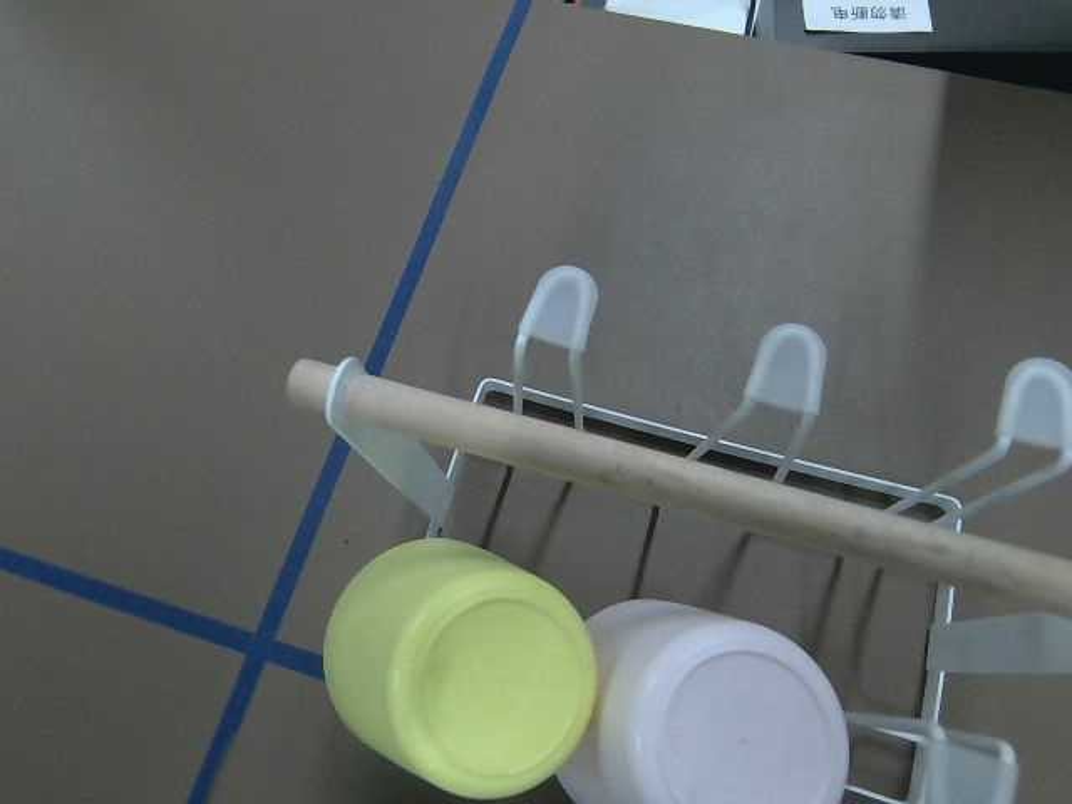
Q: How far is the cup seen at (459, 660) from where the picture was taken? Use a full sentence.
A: Looking through the camera, the cup seen at (459, 660) is about 195mm away.
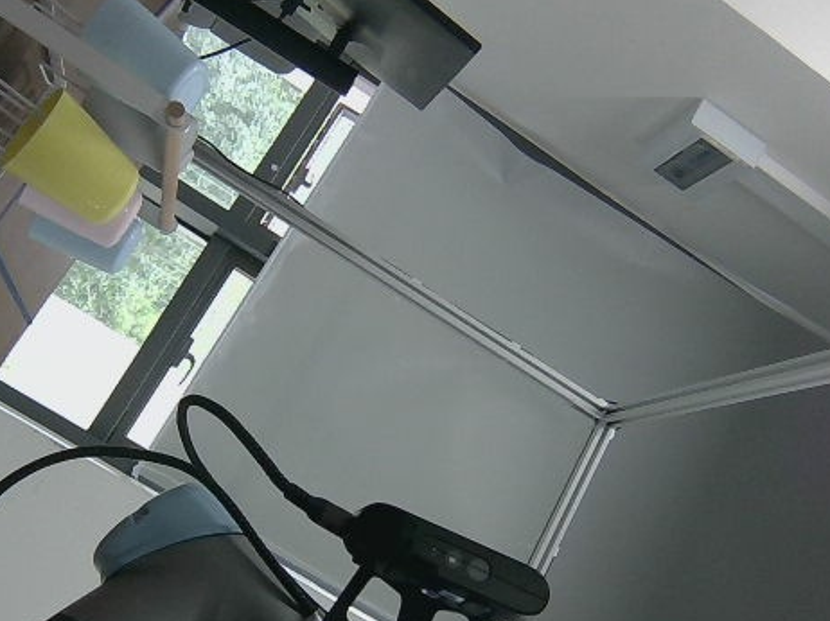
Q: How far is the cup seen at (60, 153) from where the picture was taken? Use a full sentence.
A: Looking through the camera, the cup seen at (60, 153) is about 607mm away.
